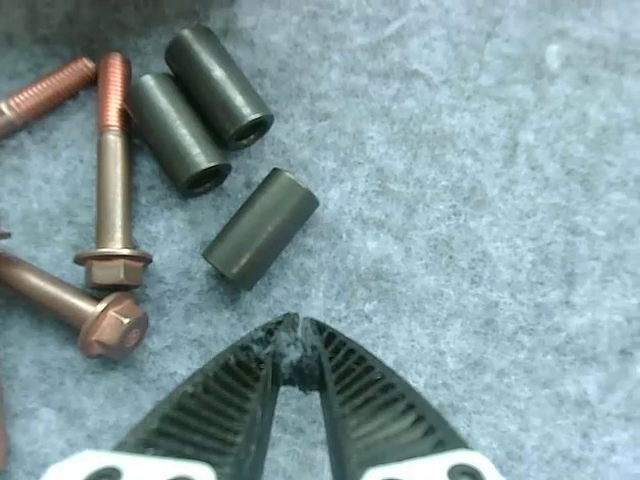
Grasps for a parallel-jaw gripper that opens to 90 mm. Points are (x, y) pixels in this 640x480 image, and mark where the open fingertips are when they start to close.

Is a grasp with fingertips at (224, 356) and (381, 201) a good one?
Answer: No

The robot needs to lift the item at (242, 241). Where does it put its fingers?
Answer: [[180, 325], [346, 147]]

